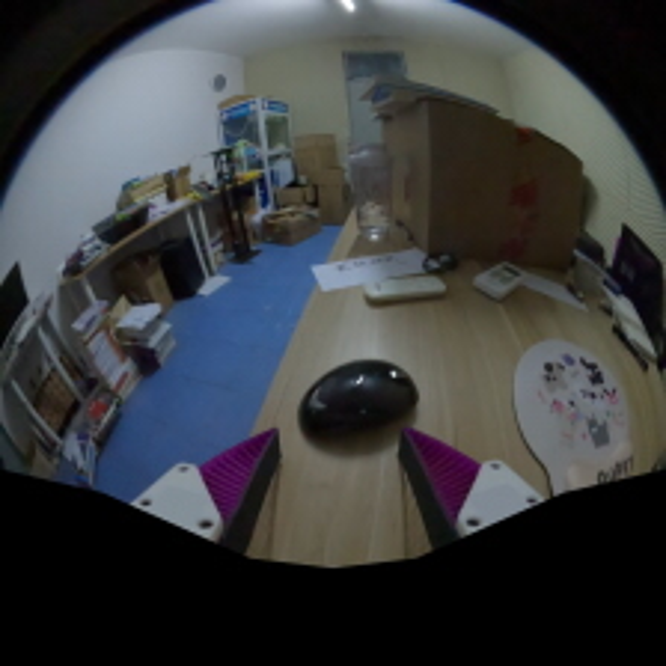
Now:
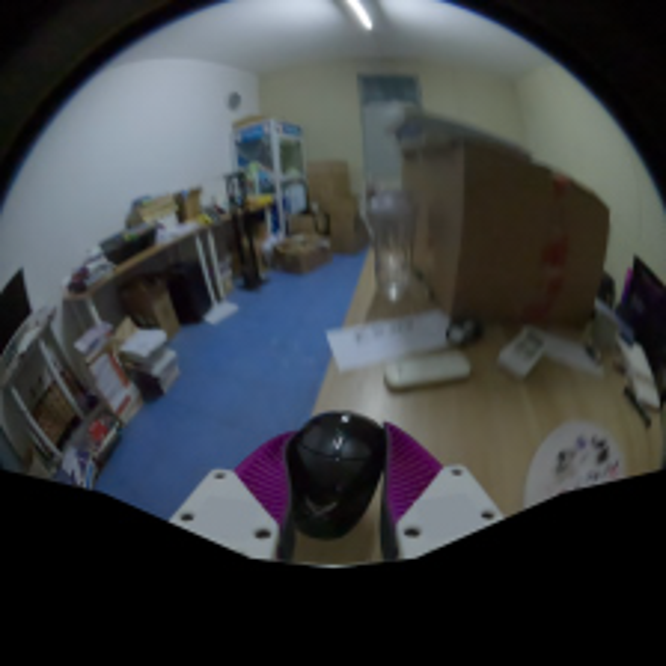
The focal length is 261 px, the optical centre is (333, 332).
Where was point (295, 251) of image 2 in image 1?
[284, 221]
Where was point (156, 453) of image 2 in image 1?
[154, 424]
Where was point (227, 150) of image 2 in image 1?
[214, 130]
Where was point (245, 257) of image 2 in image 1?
[235, 231]
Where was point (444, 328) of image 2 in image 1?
[421, 260]
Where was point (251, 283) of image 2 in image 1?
[242, 256]
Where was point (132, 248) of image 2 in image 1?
[124, 227]
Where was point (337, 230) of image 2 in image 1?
[325, 200]
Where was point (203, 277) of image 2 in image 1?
[195, 252]
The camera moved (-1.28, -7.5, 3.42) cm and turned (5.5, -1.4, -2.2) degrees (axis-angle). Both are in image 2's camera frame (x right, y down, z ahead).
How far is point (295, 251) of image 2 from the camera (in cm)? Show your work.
In image 1: (284, 221)
Lens distortion: too large to triangulate
Depth by eye ≈ 250.4 cm
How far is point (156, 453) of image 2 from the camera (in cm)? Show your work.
In image 1: (154, 424)
Lens distortion: too large to triangulate
Depth by eye ≈ 93.1 cm
